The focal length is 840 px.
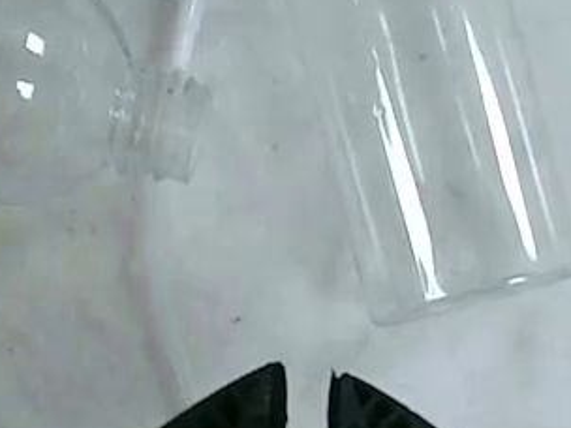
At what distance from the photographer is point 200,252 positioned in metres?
0.184

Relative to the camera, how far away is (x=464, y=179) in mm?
188

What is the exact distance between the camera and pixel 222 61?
0.193 metres

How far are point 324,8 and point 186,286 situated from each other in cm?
6.9

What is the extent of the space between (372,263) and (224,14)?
0.211ft

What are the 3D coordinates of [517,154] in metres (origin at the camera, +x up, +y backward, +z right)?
(0.013, -0.189, 0.052)

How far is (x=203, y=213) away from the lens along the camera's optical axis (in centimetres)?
18.6

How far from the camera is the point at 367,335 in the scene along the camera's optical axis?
18.1 centimetres

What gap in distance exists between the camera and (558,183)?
18.8 cm

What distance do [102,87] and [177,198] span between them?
2.9cm

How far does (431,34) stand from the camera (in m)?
0.194

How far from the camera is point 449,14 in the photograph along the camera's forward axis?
0.639 ft

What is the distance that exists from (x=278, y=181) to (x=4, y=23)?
0.222 ft

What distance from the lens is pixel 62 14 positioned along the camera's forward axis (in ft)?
0.640

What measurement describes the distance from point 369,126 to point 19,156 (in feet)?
0.247

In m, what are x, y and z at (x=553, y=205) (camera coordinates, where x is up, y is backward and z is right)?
(0.002, -0.187, 0.060)

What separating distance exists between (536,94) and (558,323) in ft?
0.171

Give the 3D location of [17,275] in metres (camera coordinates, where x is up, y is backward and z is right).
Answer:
(-0.013, -0.183, -0.056)
